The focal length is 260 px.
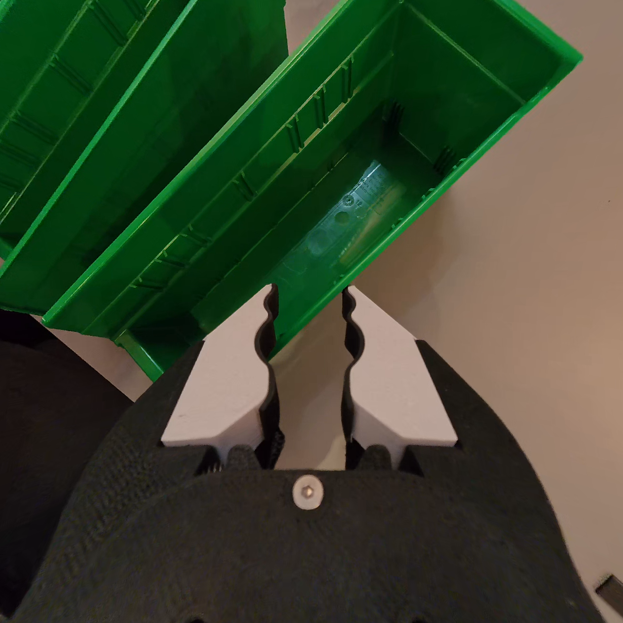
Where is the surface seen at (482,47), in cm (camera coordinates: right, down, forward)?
(8.8, -13.5, 13.4)

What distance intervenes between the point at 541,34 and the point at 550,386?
22.2cm

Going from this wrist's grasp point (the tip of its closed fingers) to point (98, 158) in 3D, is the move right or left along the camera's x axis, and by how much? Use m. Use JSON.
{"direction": "left", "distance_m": 0.122}

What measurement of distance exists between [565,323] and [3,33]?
0.42 m

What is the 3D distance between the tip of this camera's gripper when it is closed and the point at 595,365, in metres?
0.23

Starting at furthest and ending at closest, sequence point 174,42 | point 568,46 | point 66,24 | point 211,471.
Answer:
point 66,24 > point 174,42 > point 568,46 > point 211,471

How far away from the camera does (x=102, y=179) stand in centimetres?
15.9

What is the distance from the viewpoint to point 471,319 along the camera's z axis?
0.708ft

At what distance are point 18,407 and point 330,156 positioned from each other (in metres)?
0.40

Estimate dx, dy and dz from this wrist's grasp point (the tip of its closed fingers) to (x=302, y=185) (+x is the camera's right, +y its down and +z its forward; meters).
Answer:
(-0.008, -0.089, 0.063)

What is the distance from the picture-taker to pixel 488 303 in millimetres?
214

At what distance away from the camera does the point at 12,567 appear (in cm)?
26.9

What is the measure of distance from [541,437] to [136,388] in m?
0.35

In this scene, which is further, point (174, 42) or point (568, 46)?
point (174, 42)

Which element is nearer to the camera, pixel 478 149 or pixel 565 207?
pixel 478 149

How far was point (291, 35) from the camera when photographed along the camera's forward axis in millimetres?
239

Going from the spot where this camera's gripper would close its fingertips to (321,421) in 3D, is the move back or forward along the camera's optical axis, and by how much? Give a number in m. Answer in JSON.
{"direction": "forward", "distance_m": 0.076}

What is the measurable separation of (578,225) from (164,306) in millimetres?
335

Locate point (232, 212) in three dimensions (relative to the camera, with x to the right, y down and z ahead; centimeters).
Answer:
(-5.5, -6.9, 18.2)

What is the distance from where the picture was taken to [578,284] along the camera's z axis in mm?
207

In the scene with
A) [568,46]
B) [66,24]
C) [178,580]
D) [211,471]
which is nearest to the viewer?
[178,580]

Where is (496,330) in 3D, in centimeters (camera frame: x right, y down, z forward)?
(15.1, 1.5, 21.3)

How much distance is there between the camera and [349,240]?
0.727 feet

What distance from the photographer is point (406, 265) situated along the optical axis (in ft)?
0.73

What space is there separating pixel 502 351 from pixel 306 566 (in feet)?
0.76

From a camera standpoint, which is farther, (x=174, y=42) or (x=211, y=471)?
(x=174, y=42)

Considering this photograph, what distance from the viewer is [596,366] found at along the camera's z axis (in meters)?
0.20
